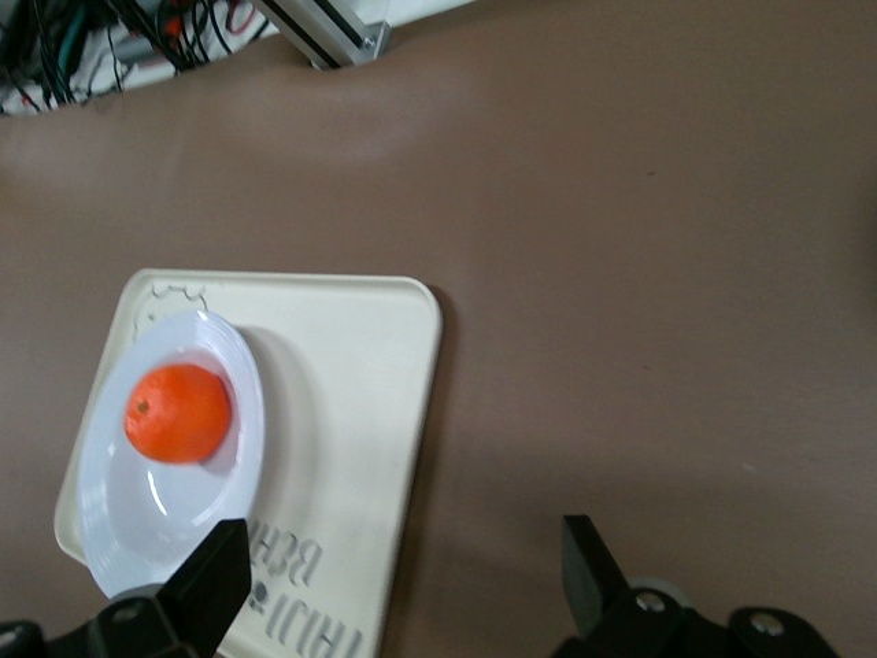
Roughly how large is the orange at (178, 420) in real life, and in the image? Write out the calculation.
Physical size ≈ 7.1 cm
Opposite edges: (178, 363), (178, 462)
Size in pixels = 462 - 363 = 99 px
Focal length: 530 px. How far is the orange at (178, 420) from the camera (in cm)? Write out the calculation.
Distance = focal length * physical size / size in pixels = 530 * 7.1 / 99 = 38.0 cm
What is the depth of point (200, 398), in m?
0.38
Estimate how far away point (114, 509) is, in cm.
46.2
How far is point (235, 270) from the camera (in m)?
0.47
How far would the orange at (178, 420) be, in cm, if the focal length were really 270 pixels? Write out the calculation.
Distance = focal length * physical size / size in pixels = 270 * 7.1 / 99 = 19.4 cm
